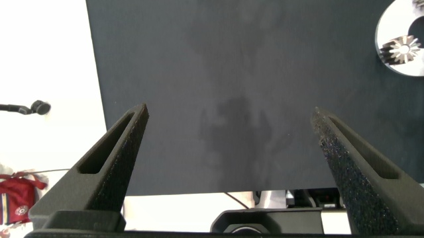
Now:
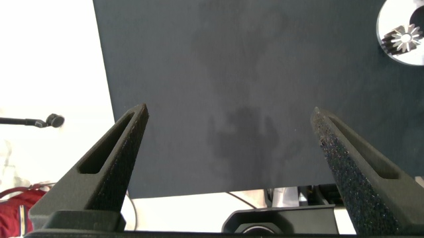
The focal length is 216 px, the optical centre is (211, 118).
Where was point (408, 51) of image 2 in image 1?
[405, 62]
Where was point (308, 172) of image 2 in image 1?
[299, 176]
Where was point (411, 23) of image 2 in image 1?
[409, 34]
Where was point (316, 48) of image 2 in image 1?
[315, 53]
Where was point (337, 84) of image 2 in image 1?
[333, 90]
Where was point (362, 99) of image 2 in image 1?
[357, 107]
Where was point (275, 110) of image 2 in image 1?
[270, 113]
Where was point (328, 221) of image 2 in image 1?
[315, 223]
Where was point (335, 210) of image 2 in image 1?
[322, 213]
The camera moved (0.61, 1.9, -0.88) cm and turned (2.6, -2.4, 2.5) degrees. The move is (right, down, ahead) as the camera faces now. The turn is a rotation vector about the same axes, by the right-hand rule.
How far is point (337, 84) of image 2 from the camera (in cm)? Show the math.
Match in image 1: (333, 90)
Lens distortion: small
Without the rotation = (333, 90) rotated by (-2.6, 2.4, -2.5) degrees = (343, 94)
Shift in y = 94 − 84 = 10 px
Pixels from centre = 94 − 118 = -24 px
Depth = (focal length × move down − pixels from centre × move ahead) / shift = (216 × 1.9 − (-24) × (-0.88)) / 10 = (410.4 − 21.12) / 10 = 389.28 / 10 = 38.9 cm
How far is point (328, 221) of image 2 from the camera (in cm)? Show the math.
Match in image 1: (315, 223)
Lens distortion: small
Without the rotation = (315, 223) rotated by (-2.6, 2.4, -2.5) degrees = (334, 233)
Shift in y = 233 − 221 = 12 px
Pixels from centre = 233 − 118 = 115 px
Depth = (focal length × move down − pixels from centre × move ahead) / shift = (216 × 1.9 − 115 × (-0.88)) / 12 = (410.4 − (-101.2)) / 12 = 511.6 / 12 = 42.6 cm
